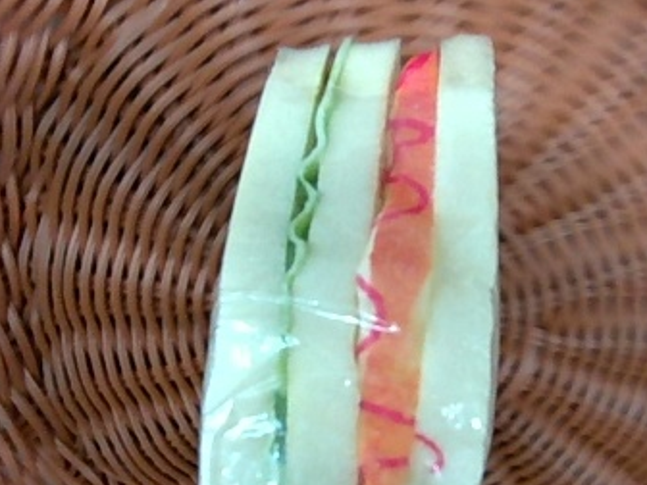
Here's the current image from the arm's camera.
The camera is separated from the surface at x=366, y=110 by 6.0 inches.
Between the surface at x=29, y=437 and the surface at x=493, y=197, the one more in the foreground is the surface at x=493, y=197.
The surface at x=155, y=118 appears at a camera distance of 8.2 inches.
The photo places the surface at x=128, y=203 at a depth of 8.5 inches.
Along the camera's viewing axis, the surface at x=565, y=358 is 8.3 inches out.
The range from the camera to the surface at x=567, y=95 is 7.8 inches.
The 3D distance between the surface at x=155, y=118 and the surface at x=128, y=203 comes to 1.0 inches.
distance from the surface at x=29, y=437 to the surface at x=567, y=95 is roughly 7.3 inches
